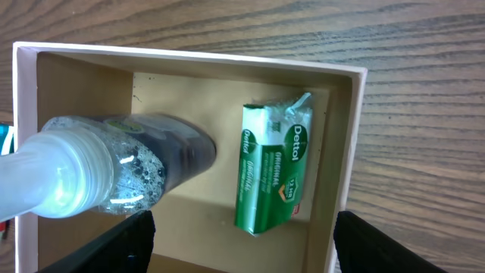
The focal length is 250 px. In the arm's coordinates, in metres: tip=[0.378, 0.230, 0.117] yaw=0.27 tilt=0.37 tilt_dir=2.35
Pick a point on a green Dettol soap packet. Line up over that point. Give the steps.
Green Dettol soap packet: pixel (275, 133)
Spot straight below the gripper: (261, 176)
Error right in the image ≈ 0.009 m
Error up in the image ≈ 0.028 m
Image right, in the arm's axes = (cos(yaw), sin(yaw)) = (cos(0.27), sin(0.27)) = (0.964, 0.267)
Image up, in the arm's axes = (-sin(yaw), cos(yaw)) = (-0.267, 0.964)
Move = error right * image right + error up * image up = 0.009 * (0.964, 0.267) + 0.028 * (-0.267, 0.964) = (0.001, 0.029) m
Goal = tip + move = (0.378, 0.230) + (0.001, 0.029) = (0.379, 0.259) m
Distance to move = sqrt(0.001^2 + 0.029^2) = 0.029 m
Lined up before moving (within 0.02 m)? 0.029 >= 0.02, so no
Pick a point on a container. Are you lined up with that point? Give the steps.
Container: pixel (79, 80)
Spot straight below the gripper: (261, 176)
Error right in the image ≈ -0.132 m
Error up in the image ≈ 0.066 m
Image right, in the arm's axes = (cos(yaw), sin(yaw)) = (cos(0.27), sin(0.27)) = (0.964, 0.267)
Image up, in the arm's axes = (-sin(yaw), cos(yaw)) = (-0.267, 0.964)
Move = error right * image right + error up * image up = -0.132 * (0.964, 0.267) + 0.066 * (-0.267, 0.964) = (-0.145, 0.028) m
Goal = tip + move = (0.378, 0.230) + (-0.145, 0.028) = (0.233, 0.258) m
Distance to move = sqrt((-0.145)^2 + 0.028^2) = 0.148 m
Lined up (within 0.02 m)? 0.148 >= 0.02, so no
